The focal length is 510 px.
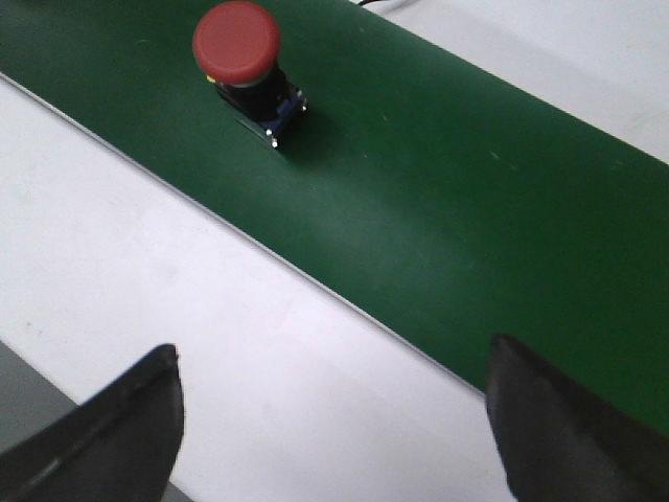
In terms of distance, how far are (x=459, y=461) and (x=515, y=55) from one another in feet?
0.88

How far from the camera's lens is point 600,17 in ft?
1.19

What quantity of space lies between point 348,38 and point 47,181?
24.7 cm

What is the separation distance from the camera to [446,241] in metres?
0.27

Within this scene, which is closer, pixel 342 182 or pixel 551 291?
pixel 551 291

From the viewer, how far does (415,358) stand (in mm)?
325

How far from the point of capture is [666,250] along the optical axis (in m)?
0.26

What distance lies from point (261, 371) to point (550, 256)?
19.0cm

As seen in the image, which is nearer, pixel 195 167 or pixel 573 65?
pixel 195 167

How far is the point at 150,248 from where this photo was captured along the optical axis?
366mm

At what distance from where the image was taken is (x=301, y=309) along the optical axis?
342mm

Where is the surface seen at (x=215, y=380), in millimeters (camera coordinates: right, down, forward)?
(-76, 93, 340)

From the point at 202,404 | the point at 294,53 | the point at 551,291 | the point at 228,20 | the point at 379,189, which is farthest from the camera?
the point at 202,404

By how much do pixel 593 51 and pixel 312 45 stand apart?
0.20 m

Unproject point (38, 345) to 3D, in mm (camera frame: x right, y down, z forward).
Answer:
(-204, 74, 361)

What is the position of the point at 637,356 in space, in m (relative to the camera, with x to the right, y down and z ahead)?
(0.146, 0.056, 0.248)

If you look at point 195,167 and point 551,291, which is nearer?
point 551,291

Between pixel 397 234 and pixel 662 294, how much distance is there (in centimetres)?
13.0

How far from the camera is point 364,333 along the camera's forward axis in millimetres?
333

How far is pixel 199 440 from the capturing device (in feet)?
1.09

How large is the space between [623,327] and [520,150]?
0.10 m

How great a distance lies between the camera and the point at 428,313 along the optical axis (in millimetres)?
264

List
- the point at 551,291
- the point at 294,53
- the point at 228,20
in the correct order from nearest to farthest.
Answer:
the point at 228,20, the point at 551,291, the point at 294,53
